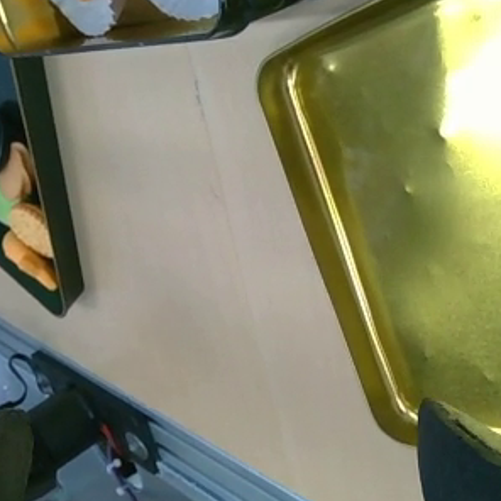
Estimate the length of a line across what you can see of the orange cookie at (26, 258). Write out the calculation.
Actual size ≈ 5.4 cm
Endpoints: (3, 239), (56, 284)
Size in the image = √((56 - 3)² + (284 - 239)²) = 70 px
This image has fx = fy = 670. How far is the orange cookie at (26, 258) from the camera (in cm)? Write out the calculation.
Distance = focal length × actual size / size in the image = 670 × 5.4 / 70 = 51.7 cm
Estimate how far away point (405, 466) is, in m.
0.33
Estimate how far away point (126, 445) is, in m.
0.61
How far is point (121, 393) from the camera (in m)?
0.58
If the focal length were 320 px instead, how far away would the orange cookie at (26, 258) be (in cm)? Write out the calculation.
Distance = focal length × actual size / size in the image = 320 × 5.4 / 70 = 24.7 cm
